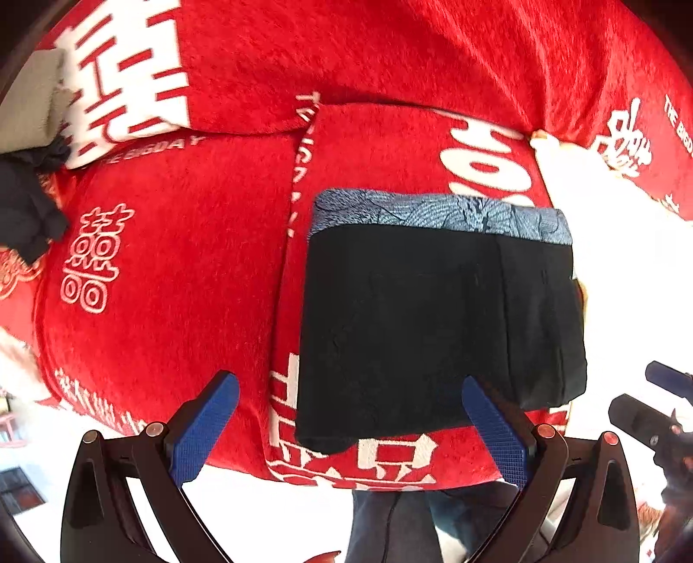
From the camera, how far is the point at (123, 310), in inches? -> Somewhere near 10.3 in.
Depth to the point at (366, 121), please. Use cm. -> Its depth is about 31.5 cm.
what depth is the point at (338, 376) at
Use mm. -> It's 191 mm away.
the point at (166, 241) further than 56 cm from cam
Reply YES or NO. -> NO.
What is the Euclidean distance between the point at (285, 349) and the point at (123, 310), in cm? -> About 23.5 cm.
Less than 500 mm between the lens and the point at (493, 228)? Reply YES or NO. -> YES.
